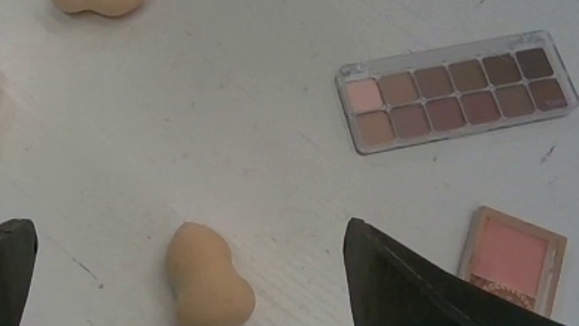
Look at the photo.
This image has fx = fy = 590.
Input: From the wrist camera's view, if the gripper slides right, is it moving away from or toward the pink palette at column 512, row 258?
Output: Toward.
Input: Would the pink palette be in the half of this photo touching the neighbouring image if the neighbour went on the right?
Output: Yes.
